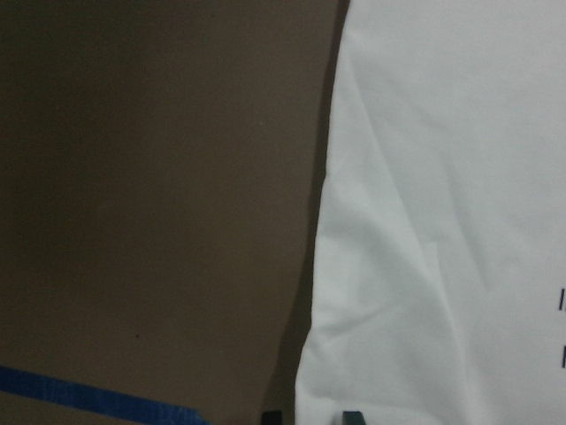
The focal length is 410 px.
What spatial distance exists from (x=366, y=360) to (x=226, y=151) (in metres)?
0.100

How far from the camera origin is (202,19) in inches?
6.40

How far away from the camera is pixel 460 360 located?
166mm

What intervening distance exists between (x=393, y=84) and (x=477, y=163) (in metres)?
0.047

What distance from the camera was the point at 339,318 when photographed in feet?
0.540

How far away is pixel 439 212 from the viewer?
16.8 cm

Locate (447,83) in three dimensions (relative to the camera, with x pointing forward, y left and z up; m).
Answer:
(0.167, -0.066, 0.053)

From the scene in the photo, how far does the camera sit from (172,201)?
163 millimetres

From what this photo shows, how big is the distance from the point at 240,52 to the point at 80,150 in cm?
7.4

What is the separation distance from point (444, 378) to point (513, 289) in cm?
4.7

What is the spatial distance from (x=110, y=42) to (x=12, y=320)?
0.117 m

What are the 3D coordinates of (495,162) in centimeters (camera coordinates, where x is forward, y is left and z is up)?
(16.9, -8.7, 2.2)

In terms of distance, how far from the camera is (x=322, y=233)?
16.6 cm

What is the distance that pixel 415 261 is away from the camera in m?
0.165

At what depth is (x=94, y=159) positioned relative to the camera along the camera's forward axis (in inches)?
6.38

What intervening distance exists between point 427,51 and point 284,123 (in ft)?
0.213

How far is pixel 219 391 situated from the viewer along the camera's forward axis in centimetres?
16.6

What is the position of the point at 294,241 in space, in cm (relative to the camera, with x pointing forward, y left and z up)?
(16.6, -0.4, -1.1)
